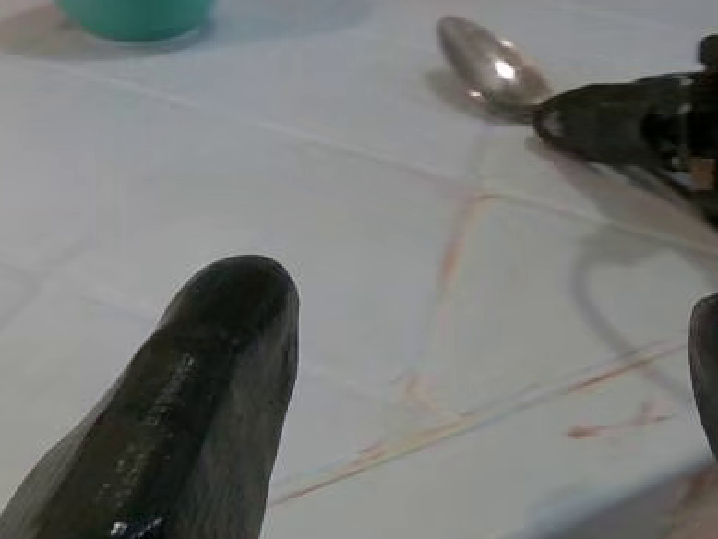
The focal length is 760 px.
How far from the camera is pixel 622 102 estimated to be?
250mm

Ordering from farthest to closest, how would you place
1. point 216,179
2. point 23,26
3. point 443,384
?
point 23,26 > point 216,179 > point 443,384

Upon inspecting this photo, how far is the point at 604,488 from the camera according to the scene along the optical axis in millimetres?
170

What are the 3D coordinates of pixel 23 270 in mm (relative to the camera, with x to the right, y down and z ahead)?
(-95, 0, 227)

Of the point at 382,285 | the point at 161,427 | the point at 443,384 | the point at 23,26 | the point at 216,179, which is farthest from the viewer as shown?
the point at 23,26

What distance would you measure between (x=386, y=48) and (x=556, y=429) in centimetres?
23.8

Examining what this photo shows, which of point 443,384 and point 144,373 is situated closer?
point 144,373

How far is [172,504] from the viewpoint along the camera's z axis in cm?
6.1

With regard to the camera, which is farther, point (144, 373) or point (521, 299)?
point (521, 299)

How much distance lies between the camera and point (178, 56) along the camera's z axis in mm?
351

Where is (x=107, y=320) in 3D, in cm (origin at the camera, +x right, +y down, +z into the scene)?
(-6.6, 1.4, 21.0)

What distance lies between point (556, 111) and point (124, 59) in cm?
19.3

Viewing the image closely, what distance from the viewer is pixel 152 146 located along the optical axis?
285mm

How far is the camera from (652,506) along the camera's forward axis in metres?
0.18

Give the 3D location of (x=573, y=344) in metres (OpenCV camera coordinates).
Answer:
(0.060, 0.021, 0.206)

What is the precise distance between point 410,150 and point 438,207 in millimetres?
39

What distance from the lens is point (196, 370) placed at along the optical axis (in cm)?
7.2

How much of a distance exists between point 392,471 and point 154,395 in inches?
4.41

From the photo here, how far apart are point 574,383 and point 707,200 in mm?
87

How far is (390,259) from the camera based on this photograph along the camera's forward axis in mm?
235

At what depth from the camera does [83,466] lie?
0.06 metres

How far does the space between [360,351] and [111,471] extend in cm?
14.2

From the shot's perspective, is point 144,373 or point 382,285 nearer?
point 144,373
